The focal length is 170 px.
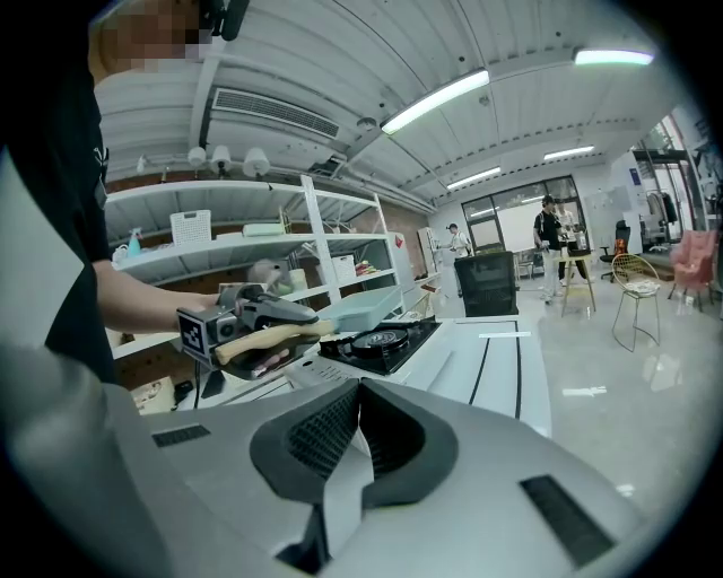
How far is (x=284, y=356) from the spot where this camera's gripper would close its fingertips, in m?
0.144

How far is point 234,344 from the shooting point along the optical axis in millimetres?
166

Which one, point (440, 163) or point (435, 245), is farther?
point (435, 245)

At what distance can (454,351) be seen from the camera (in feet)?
1.287

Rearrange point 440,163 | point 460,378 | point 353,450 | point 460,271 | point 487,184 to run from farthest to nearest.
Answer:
point 487,184 > point 440,163 > point 460,271 > point 460,378 > point 353,450

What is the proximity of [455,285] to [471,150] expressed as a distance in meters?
3.129

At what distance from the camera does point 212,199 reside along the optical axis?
2.923ft

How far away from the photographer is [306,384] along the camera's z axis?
0.877 ft

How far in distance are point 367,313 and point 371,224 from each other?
118.10 inches

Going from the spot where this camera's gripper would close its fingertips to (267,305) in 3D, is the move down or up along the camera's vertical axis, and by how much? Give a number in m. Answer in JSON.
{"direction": "up", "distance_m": 0.038}

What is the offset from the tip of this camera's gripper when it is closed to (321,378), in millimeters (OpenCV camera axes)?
(-63, 91, 167)

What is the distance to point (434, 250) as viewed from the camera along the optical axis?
13.354ft

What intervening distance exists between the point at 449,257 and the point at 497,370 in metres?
4.711

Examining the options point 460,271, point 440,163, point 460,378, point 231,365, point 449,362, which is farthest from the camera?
point 440,163

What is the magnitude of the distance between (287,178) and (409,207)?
3.146 m

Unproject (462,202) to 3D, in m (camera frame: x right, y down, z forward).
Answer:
(2.955, -2.709, 4.277)

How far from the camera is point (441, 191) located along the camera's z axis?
4102 mm

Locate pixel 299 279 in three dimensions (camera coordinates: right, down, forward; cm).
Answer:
(-50.8, -12.5, 135.7)

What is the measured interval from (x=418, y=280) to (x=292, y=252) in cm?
198.3

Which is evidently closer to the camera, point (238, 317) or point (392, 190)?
point (238, 317)

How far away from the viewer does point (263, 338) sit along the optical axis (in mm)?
190

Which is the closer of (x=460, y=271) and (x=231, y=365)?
(x=231, y=365)

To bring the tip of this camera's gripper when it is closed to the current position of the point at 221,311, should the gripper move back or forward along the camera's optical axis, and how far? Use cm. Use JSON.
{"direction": "forward", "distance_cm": 8.2}

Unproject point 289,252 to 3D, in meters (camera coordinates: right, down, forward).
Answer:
(-0.689, -0.405, 1.545)

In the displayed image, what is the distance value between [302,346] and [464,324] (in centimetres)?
52.3

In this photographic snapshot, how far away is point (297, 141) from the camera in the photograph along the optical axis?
1.349 metres

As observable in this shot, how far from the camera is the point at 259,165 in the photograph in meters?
1.013
